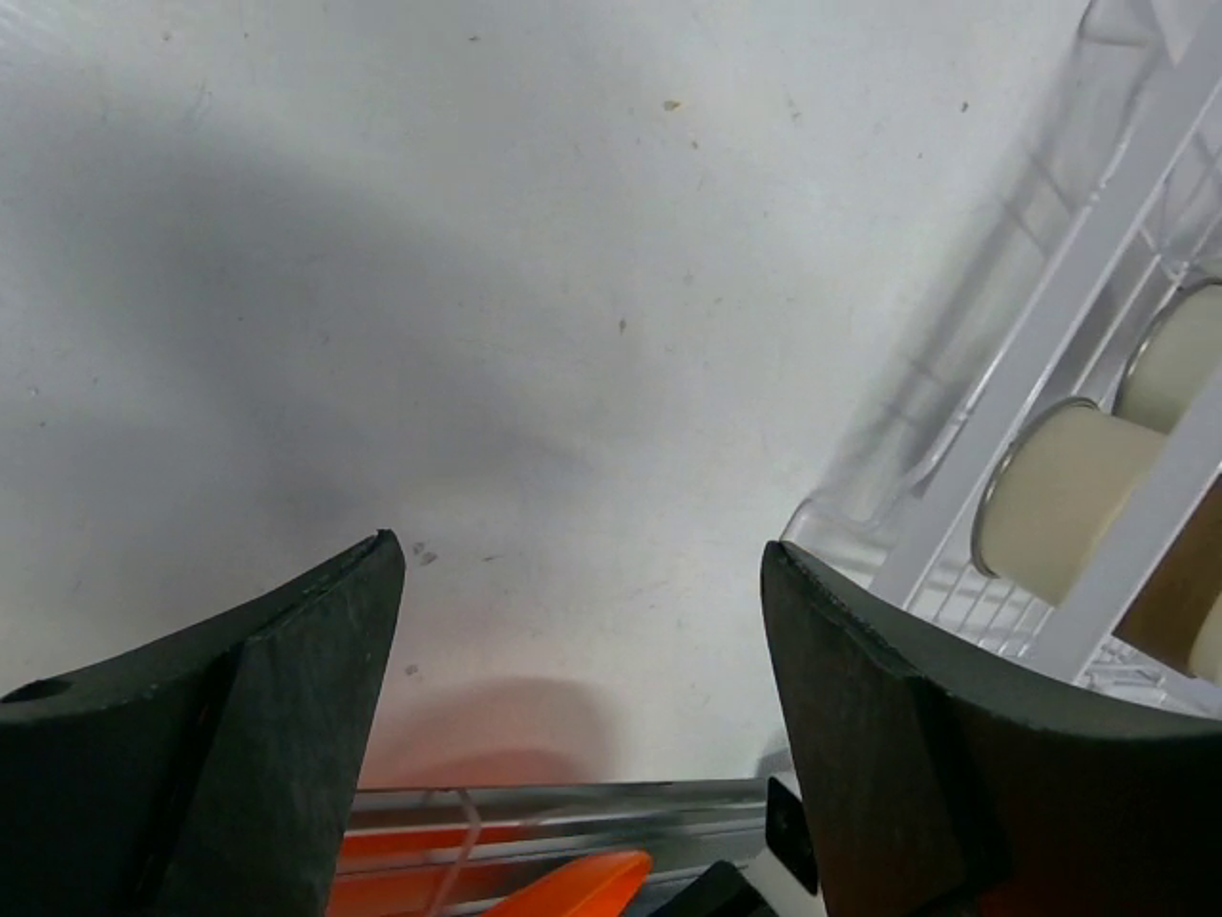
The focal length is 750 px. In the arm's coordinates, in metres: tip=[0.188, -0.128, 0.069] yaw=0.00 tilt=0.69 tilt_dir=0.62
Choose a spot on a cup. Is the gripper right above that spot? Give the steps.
Cup: at (1062, 488)
Going straight down, the gripper lands at: (454, 434)
Error right in the picture: about 0.189 m
Error up in the picture: about -0.041 m
Picture right, in the arm's axes = (cos(yaw), sin(yaw)) = (cos(0.00), sin(0.00)) = (1.000, 0.000)
Picture up, in the arm's axes = (-sin(yaw), cos(yaw)) = (0.000, 1.000)
Move = error right * picture right + error up * picture up = 0.189 * (1.000, 0.000) + (-0.041) * (0.000, 1.000) = (0.189, -0.041) m
New position = tip + move = (0.188, -0.128) + (0.189, -0.041) = (0.377, -0.169) m
Length of the move = sqrt(0.189^2 + (-0.041)^2) = 0.193 m
Lined up (within 0.02 m)? 0.193 >= 0.02, so no
